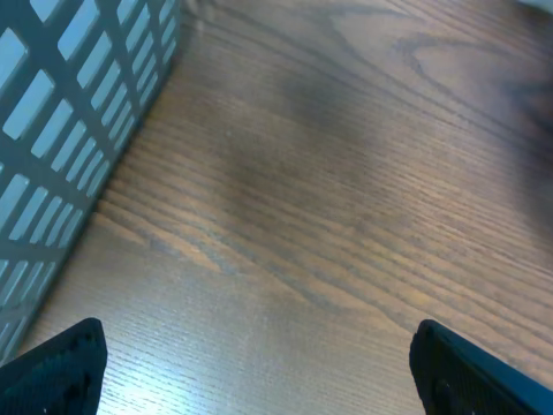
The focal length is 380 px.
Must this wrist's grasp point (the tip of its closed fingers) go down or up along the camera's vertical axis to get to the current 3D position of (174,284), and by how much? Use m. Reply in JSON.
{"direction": "down", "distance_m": 0.025}

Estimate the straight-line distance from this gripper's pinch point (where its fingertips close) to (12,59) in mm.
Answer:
113

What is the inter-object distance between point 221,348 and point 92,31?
0.222m

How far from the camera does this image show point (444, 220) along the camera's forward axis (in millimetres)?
326

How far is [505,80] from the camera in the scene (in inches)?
14.39

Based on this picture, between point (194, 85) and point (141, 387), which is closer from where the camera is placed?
point (141, 387)

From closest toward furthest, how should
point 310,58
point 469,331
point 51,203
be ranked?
point 51,203 → point 469,331 → point 310,58

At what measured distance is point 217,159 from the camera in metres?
0.308

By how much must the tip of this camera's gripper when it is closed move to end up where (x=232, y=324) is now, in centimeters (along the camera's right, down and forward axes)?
(-2.8, 5.5, 18.7)

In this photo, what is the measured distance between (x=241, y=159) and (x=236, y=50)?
0.338 feet

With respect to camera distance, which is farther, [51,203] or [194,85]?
[194,85]

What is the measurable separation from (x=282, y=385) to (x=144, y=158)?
207 mm

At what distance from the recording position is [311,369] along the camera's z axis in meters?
0.284

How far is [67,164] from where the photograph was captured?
181 mm

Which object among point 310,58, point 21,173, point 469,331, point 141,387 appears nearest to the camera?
point 21,173

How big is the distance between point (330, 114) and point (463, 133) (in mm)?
124

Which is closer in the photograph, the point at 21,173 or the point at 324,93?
the point at 21,173

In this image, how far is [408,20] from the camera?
365 mm

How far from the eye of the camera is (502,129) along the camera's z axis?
0.353 meters

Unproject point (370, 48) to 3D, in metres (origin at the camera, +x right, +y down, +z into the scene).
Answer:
(0.087, -0.147, 0.352)

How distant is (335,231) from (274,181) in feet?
0.211

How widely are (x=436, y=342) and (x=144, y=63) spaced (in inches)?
8.56

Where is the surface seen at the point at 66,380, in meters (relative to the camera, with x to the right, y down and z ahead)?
(-0.044, 0.036, 0.075)

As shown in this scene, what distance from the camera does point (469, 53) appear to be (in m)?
0.366

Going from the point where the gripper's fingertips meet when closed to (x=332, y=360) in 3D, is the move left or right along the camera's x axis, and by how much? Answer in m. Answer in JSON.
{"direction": "right", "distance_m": 0.049}

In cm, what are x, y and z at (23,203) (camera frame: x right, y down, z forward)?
(-11.1, -0.2, 15.6)

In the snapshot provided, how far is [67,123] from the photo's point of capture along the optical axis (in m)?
0.163
